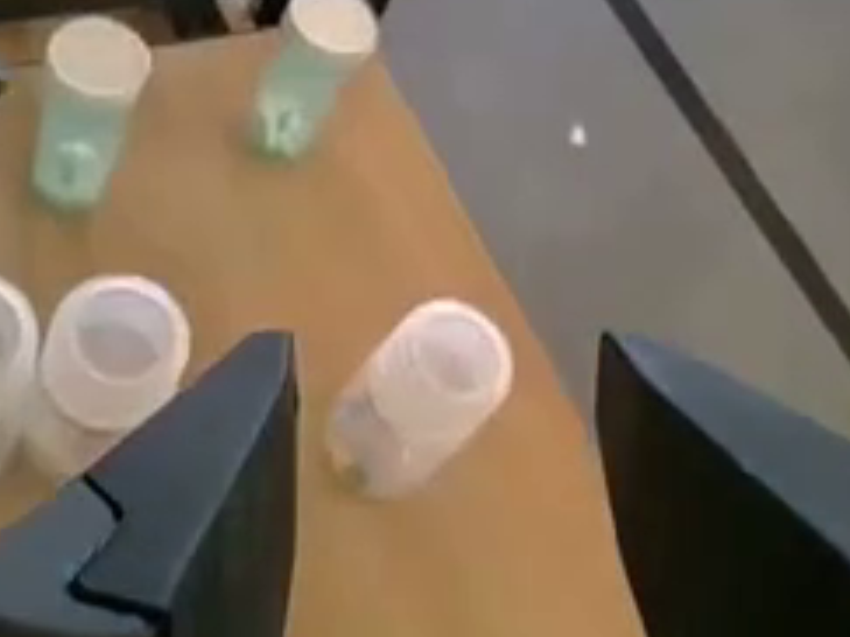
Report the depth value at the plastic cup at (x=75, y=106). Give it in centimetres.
29.5 cm
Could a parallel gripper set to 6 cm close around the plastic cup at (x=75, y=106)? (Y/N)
Y
